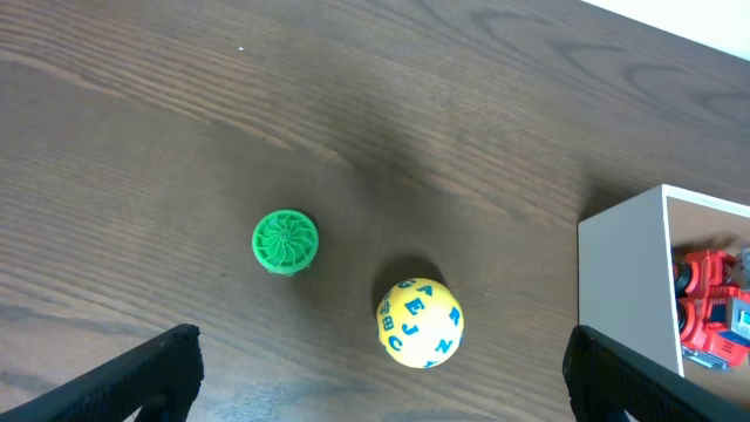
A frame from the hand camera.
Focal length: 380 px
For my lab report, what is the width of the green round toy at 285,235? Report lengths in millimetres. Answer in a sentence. The width of the green round toy at 285,235 is 51 millimetres.
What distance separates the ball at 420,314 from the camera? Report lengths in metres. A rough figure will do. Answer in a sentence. The distance between the lens and the ball at 420,314 is 0.26 metres.
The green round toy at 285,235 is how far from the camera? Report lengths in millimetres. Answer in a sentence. Seen from the camera, the green round toy at 285,235 lies at a depth of 304 millimetres.
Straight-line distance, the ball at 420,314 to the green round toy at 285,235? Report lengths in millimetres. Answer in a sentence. The ball at 420,314 and the green round toy at 285,235 are 123 millimetres apart.
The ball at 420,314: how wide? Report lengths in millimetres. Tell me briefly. The ball at 420,314 measures 62 millimetres across.
